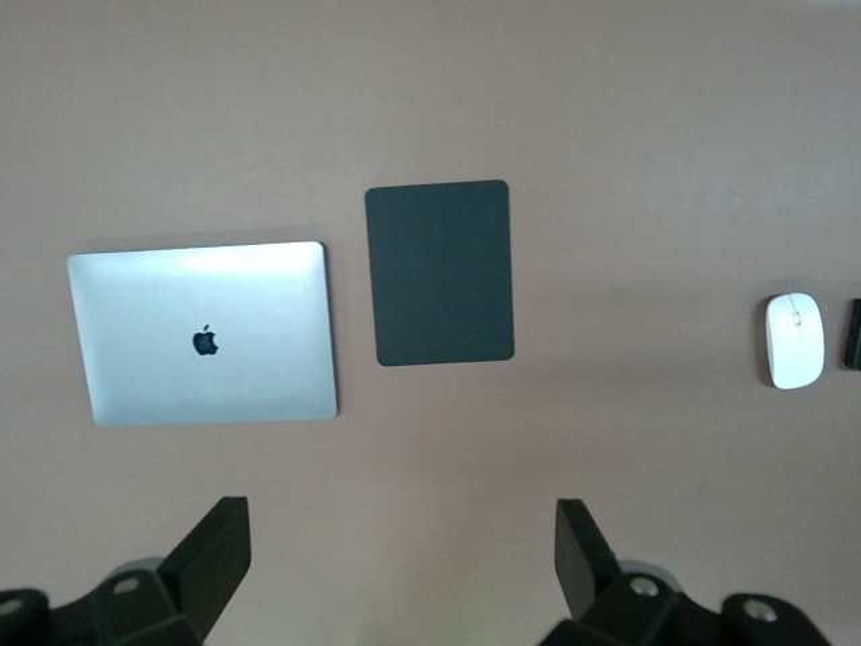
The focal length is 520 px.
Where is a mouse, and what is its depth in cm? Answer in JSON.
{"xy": [794, 342], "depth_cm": 58.7}
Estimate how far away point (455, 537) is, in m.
0.67
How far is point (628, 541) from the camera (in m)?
0.66
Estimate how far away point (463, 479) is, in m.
0.65
